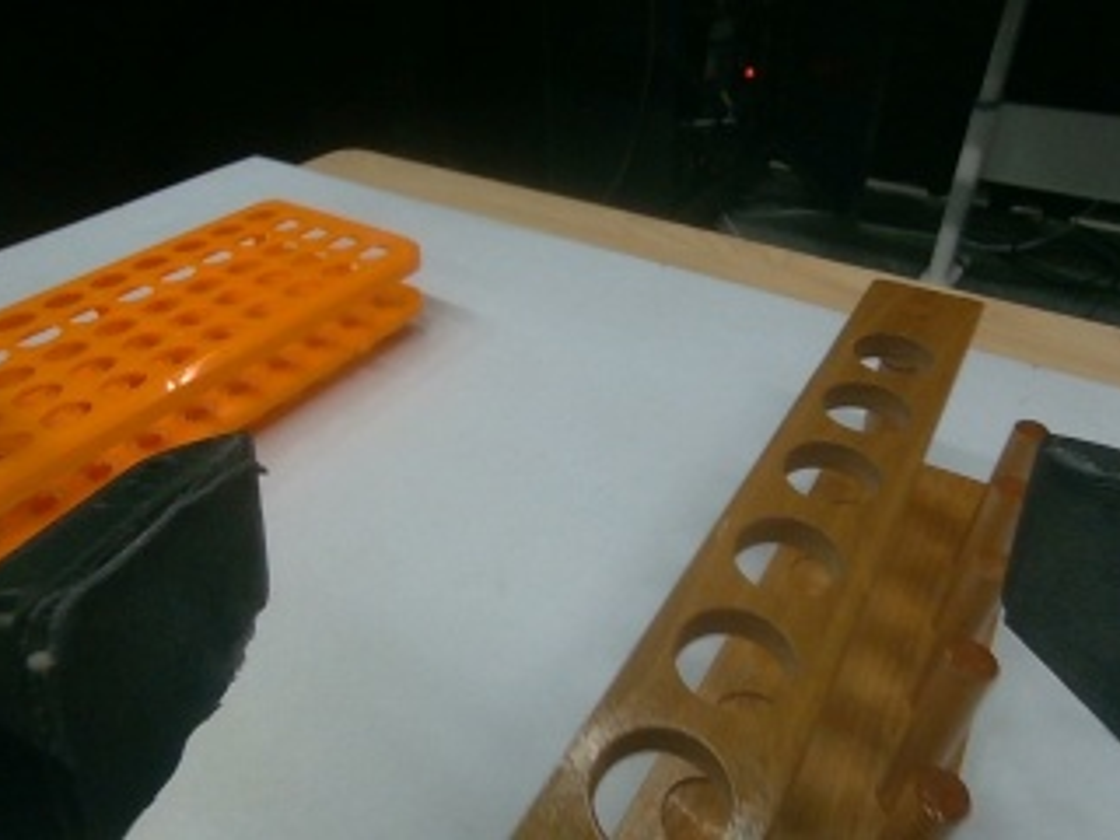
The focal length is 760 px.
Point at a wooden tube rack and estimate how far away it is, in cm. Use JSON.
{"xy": [789, 740], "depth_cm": 12.9}
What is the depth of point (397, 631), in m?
0.254
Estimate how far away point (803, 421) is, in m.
0.197
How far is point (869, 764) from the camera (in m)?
0.196
